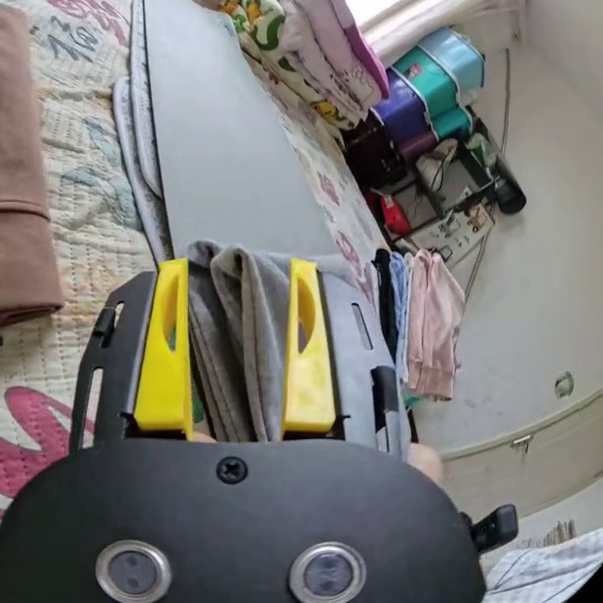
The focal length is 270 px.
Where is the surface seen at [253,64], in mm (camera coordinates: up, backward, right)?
(1085, -951, -165)

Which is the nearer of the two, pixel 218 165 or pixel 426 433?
pixel 218 165

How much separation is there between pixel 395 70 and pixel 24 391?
273.5 cm

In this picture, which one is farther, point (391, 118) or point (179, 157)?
point (391, 118)

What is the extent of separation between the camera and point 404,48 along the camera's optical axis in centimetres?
158.8

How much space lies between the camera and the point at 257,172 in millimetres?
474

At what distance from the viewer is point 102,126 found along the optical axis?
234mm

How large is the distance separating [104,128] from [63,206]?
145mm

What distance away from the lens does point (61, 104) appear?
0.586 ft

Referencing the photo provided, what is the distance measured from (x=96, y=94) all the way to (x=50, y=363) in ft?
1.18

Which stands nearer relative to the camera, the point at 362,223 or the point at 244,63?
the point at 244,63

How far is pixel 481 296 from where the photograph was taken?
7.831 ft

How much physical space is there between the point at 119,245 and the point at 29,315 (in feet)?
0.39

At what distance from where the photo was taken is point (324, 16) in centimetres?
84.7

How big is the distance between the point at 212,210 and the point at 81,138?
0.629 feet

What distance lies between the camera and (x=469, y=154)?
202.5 centimetres

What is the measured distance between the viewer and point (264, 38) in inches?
34.92

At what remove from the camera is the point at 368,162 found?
2.21 metres

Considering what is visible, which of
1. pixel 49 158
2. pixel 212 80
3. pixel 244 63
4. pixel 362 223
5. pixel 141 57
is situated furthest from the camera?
pixel 362 223

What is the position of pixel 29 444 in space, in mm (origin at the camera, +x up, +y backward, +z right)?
(-107, -109, -168)

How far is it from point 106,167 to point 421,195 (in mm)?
2911

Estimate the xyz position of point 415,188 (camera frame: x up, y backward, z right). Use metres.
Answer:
(1.102, -2.611, 1.228)

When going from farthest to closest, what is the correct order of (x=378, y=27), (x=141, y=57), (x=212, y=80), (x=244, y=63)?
(x=378, y=27) → (x=244, y=63) → (x=212, y=80) → (x=141, y=57)
